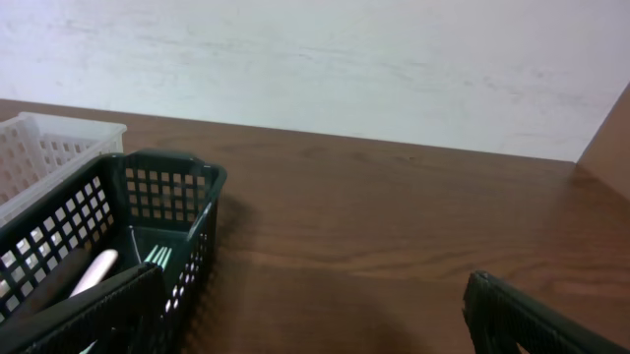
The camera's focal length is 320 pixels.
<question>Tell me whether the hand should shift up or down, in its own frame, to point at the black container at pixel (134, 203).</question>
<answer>In the gripper's frame, pointing straight at the black container at pixel (134, 203) requires the gripper to move down.</answer>
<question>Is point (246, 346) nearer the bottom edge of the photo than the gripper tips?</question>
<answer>Yes.</answer>
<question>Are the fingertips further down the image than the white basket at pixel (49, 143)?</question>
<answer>Yes.</answer>
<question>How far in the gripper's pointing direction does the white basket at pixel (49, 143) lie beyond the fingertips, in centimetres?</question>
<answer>About 26.9 cm along the axis.</answer>
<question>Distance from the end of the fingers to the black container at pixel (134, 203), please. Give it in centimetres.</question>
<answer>29.7 cm away.</answer>
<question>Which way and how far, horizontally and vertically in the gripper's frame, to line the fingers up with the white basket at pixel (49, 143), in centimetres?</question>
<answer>The sideways and vertical offset from the gripper's axis to the white basket at pixel (49, 143) is 30.1 cm to the left and 4.5 cm down.</answer>
